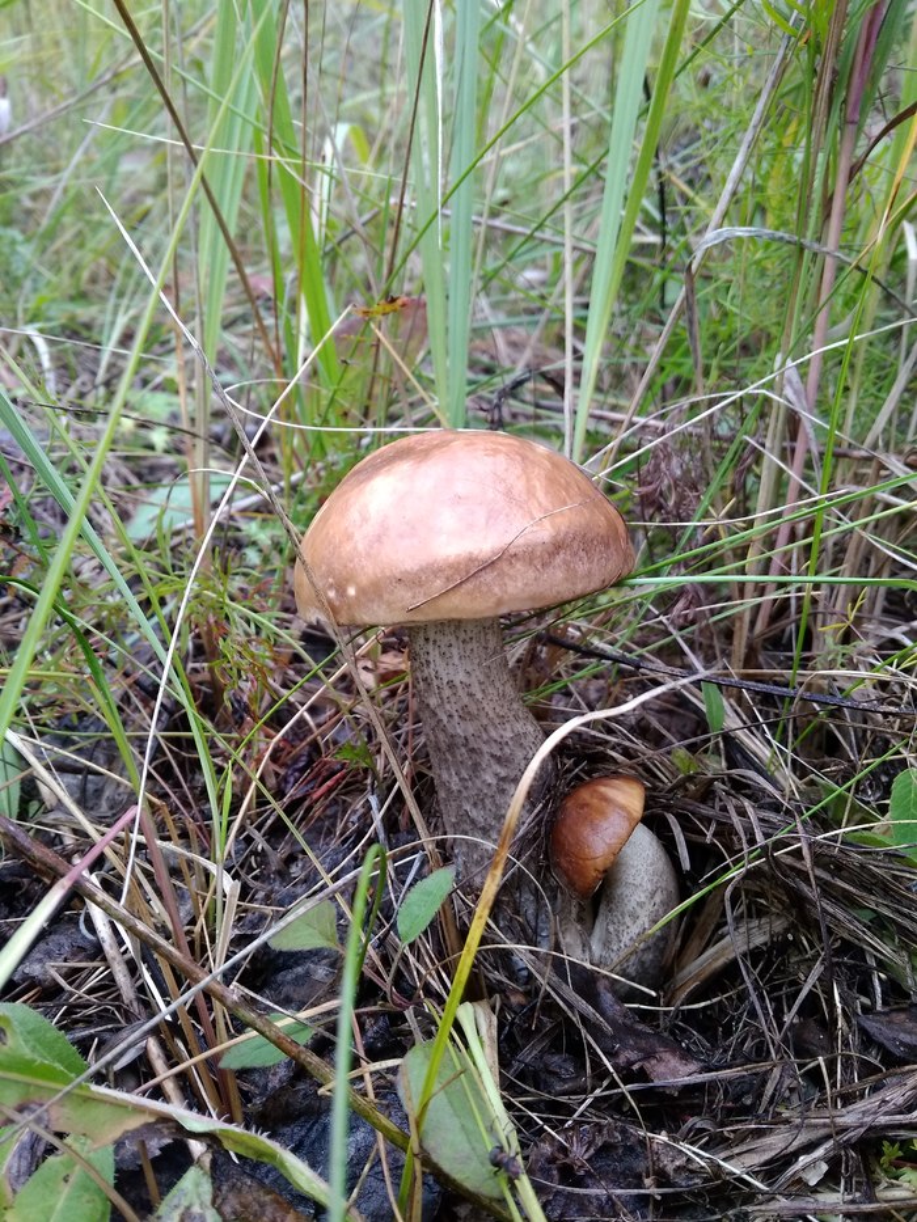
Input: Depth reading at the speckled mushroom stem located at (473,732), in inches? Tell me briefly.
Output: The range from the camera to the speckled mushroom stem located at (473,732) is 12.2 in.
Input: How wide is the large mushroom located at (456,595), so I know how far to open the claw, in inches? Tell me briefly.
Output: The width of the large mushroom located at (456,595) is 3.1 in.
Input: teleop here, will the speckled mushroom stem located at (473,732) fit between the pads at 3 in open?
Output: Yes
